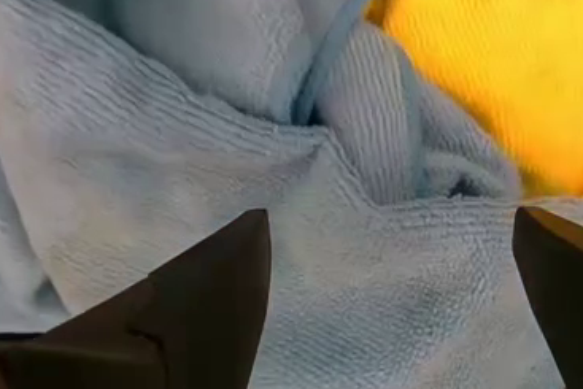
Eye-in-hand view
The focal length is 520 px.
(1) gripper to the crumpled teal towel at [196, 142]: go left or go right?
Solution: The answer is left.
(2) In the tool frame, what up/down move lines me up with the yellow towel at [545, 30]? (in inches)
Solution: It's 1.3 inches up.
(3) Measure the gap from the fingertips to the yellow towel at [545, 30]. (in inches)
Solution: 4.1 inches.
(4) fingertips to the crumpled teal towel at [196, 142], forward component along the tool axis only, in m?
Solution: The crumpled teal towel at [196, 142]: 0.025 metres.
